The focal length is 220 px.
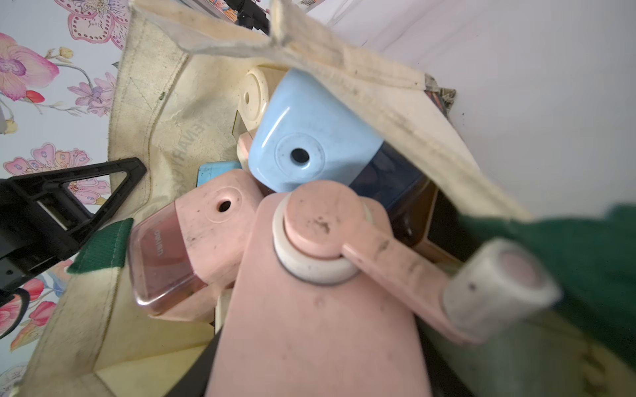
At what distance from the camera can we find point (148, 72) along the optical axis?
0.169m

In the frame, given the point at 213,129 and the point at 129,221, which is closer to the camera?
the point at 129,221

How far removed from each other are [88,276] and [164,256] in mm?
94

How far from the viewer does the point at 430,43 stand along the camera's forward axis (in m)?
0.243

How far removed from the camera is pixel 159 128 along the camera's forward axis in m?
0.201

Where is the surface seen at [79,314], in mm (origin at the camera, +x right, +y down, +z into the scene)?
(-154, 78, 149)

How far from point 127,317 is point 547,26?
37.7cm

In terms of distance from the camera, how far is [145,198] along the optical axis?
0.210m

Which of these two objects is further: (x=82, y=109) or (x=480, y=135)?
(x=82, y=109)

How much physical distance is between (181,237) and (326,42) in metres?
0.114

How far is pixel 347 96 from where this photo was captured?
0.068 m

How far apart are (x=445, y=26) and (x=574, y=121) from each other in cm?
14.8

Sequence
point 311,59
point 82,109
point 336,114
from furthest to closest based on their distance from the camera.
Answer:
1. point 82,109
2. point 336,114
3. point 311,59

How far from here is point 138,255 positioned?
12.2cm

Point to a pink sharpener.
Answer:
[309,327]

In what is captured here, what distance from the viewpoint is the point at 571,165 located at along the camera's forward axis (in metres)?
0.154

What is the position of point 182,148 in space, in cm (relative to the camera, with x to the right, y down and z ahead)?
(-12.4, -3.8, 21.6)

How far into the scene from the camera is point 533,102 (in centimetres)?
17.4
